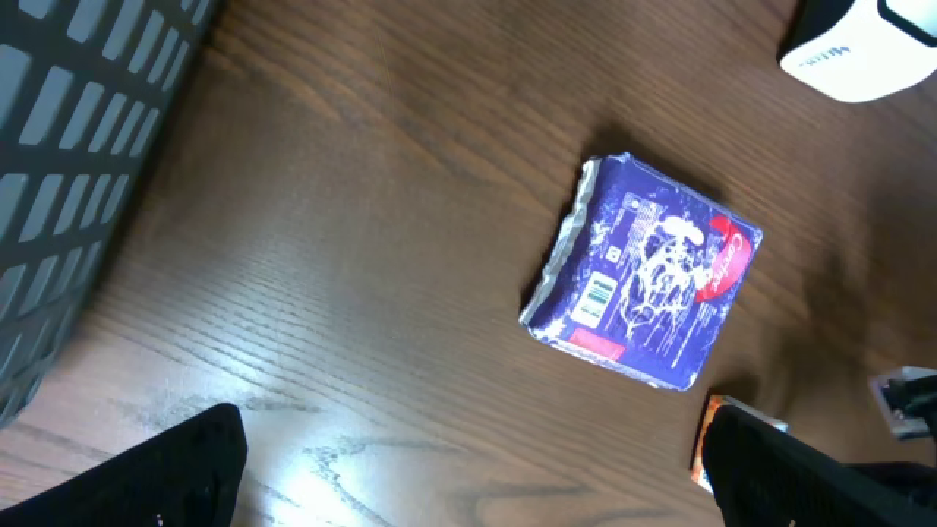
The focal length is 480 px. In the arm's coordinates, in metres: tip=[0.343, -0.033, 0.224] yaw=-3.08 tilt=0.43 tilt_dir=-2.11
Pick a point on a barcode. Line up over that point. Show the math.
Barcode: pixel (590, 308)
Where the gripper would land: (382, 279)
Error right in the picture: about 0.123 m
Error up in the picture: about -0.014 m
Picture right, in the arm's axes = (cos(yaw), sin(yaw)) = (cos(-3.08), sin(-3.08)) = (-0.998, -0.062)
Picture up, in the arm's axes = (-sin(yaw), cos(yaw)) = (0.062, -0.998)
Move = error right * picture right + error up * picture up = 0.123 * (-0.998, -0.062) + (-0.014) * (0.062, -0.998) = (-0.124, 0.006) m
Target = tip + move = (0.343, -0.033) + (-0.124, 0.006) = (0.219, -0.027) m
Length of the move = sqrt((-0.124)^2 + 0.006^2) = 0.124 m
Lined up before the move (within 0.02 m)? 0.124 >= 0.02, so no
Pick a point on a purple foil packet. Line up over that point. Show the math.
Purple foil packet: pixel (630, 305)
Where the gripper would land: (382, 279)
Error right in the picture: about 0.151 m
Error up in the picture: about -0.012 m
Picture right, in the arm's axes = (cos(yaw), sin(yaw)) = (cos(-3.08), sin(-3.08)) = (-0.998, -0.062)
Picture up, in the arm's axes = (-sin(yaw), cos(yaw)) = (0.062, -0.998)
Move = error right * picture right + error up * picture up = 0.151 * (-0.998, -0.062) + (-0.012) * (0.062, -0.998) = (-0.151, 0.003) m
Target = tip + move = (0.343, -0.033) + (-0.151, 0.003) = (0.192, -0.030) m
Length of the move = sqrt((-0.151)^2 + 0.003^2) = 0.151 m
Lined up before the move (within 0.02 m)? 0.151 >= 0.02, so no
